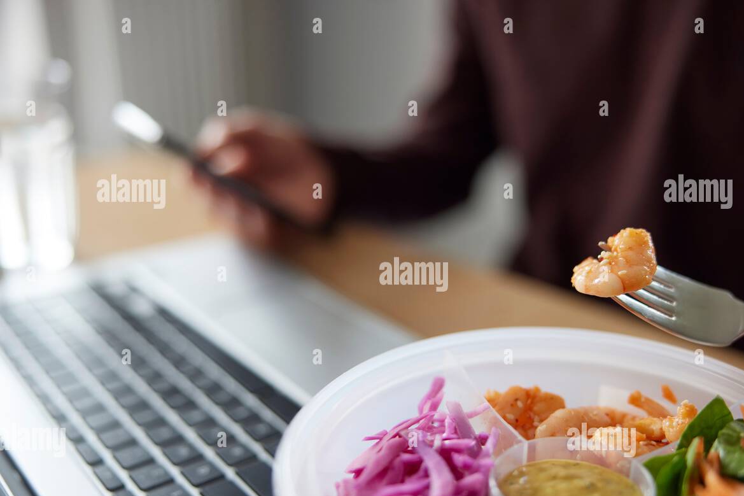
<question>Along the viewing direction, how far away is the salad greens at <732, 467>?
[A] 77.4 centimetres
[B] 134.0 centimetres
[C] 44.7 centimetres</question>
<answer>[C]</answer>
<question>Camera-to-shrimp on fork at <618, 266> range?
[A] 47.3 centimetres
[B] 22.2 centimetres
[C] 32.4 centimetres</question>
<answer>[A]</answer>
<question>The shredded purple cabbage — depth?
[A] 90.3 centimetres
[B] 176.7 centimetres
[C] 345.6 centimetres
[D] 46.1 centimetres</question>
<answer>[D]</answer>
<question>depth of the cooked shrimp at <582, 417>
[A] 49.6 centimetres
[B] 26.7 centimetres</question>
<answer>[A]</answer>
<question>What is the distance between the camera and the spot at pixel <73, 487>?
[A] 29.7 centimetres
[B] 16.3 centimetres
[C] 54.0 centimetres</question>
<answer>[C]</answer>
<question>How far would I have to move to get from the shredded purple cabbage at <421, 463> to the salad greens at <732, 467> in a straight line?
[A] 38.3 centimetres
[B] 12.0 centimetres
[C] 21.4 centimetres</question>
<answer>[B]</answer>
<question>What's the distance from my viewpoint to the spot at pixel <340, 389>?
[A] 89.8 centimetres
[B] 25.7 centimetres
[C] 48.1 centimetres</question>
<answer>[C]</answer>
<question>How much distance lies between the shrimp on fork at <618, 266> and the cooked shrimp at <582, 417>, point to point?
[A] 2.2 centimetres
[B] 1.2 centimetres
[C] 3.9 centimetres
[D] 6.8 centimetres</question>
<answer>[D]</answer>
